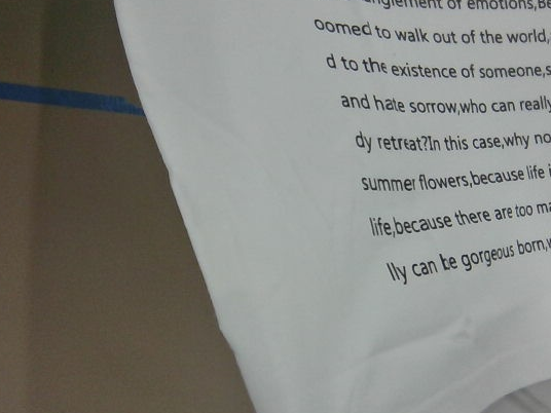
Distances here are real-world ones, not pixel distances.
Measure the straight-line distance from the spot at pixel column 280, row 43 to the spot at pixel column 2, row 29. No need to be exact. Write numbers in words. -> One hundred seventy-two millimetres
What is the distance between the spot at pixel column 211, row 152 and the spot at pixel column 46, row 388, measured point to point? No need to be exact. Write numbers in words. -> One hundred eighty-five millimetres
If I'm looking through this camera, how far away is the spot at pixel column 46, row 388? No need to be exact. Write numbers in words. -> Two hundred seventy-three millimetres
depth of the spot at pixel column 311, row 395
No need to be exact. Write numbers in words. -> One hundred seventy-nine millimetres
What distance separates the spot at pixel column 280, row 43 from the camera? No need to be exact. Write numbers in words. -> Two hundred ten millimetres
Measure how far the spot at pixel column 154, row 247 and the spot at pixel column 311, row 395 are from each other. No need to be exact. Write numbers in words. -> One hundred sixty-three millimetres
